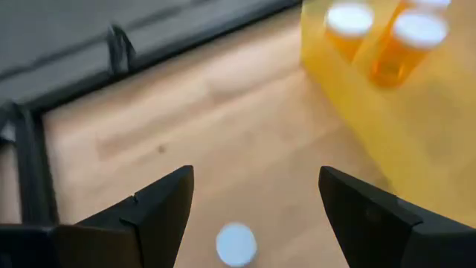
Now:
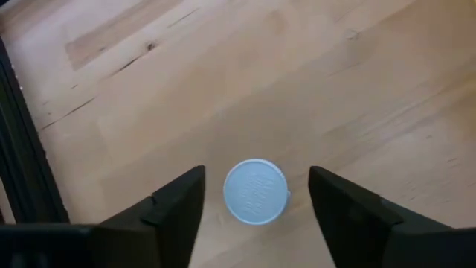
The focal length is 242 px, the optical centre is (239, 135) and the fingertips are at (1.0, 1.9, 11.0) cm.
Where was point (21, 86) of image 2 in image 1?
[53, 172]
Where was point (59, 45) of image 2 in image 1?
[90, 146]
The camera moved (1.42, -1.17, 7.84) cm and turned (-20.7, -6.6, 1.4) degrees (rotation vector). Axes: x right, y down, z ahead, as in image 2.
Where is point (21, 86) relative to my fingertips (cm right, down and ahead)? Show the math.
Same point in image 1: (53, 172)
Lens distortion: small
Corrected for the turn = (53, 172) rotated by (20.7, 6.6, -1.4) degrees = (93, 88)
Parallax in x = 93 - 21 = 72 px
Pixels from centre = 93 - 239 = -146 px
Depth = (focal length * move right - pixels from centre * move ahead) / parallax = (242 * 1.42 - (-146) * 7.84) / 72 = (343.64 - (-1144.64)) / 72 = 1488.28 / 72 = 20.7 cm
Right of the camera ~ -18.9 cm
Down from the camera ~ -4.2 cm
From the fingertips = (right, down, depth) - fingertips = (-18.9, -4.2, 20.7) - (1.0, 1.9, 11.0) = (-19.9, -6.1, 9.7) cm
Between the fingers? no
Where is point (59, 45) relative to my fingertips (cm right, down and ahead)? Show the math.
Same point in image 1: (90, 146)
Lens distortion: small
Corrected for the turn = (90, 146) rotated by (20.7, 6.6, -1.4) degrees = (120, 61)
Parallax in x = 120 - 59 = 61 px
Pixels from centre = 120 - 239 = -119 px
Depth = (focal length * move right - pixels from centre * move ahead) / parallax = (242 * 1.42 - (-119) * 7.84) / 61 = (343.64 - (-932.96)) / 61 = 1276.6 / 61 = 20.9 cm
Right of the camera ~ -15.8 cm
Down from the camera ~ -7.9 cm
From the fingertips = (right, down, depth) - fingertips = (-15.8, -7.9, 20.9) - (1.0, 1.9, 11.0) = (-16.8, -9.8, 9.9) cm
Between the fingers? no
